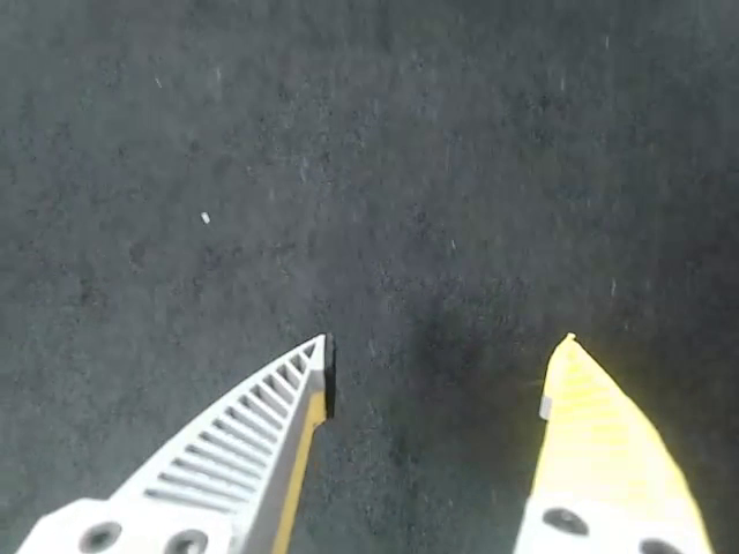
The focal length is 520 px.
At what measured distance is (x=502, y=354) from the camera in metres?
0.154

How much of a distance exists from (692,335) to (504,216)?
61 millimetres

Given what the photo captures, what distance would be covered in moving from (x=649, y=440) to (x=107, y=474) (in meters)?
0.154

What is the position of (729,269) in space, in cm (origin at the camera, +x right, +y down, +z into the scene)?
(10.4, 0.0, 14.8)

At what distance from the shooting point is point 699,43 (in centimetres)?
15.8

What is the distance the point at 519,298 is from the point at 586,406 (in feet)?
0.185

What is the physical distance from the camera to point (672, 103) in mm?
156

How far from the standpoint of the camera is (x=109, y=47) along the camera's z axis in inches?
7.43

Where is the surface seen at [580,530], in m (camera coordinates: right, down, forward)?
(0.031, 0.036, 0.073)

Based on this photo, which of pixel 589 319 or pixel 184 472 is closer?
pixel 184 472

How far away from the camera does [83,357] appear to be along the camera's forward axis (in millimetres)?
174

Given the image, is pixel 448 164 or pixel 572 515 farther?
pixel 448 164

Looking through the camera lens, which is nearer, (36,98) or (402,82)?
(402,82)

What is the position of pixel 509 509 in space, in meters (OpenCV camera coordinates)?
(0.043, 0.067, 0.148)

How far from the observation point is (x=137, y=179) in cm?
18.0

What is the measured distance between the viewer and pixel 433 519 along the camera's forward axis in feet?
0.493

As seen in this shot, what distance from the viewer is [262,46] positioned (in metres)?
0.180

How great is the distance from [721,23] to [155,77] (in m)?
0.183

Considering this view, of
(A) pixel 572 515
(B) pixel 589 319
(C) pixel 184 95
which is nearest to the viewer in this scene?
(A) pixel 572 515

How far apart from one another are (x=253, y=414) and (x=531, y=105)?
0.125 metres

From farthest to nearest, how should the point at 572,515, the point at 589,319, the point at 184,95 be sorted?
the point at 184,95 > the point at 589,319 > the point at 572,515

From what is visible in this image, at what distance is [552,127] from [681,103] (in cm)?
3.7

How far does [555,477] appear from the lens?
0.283ft
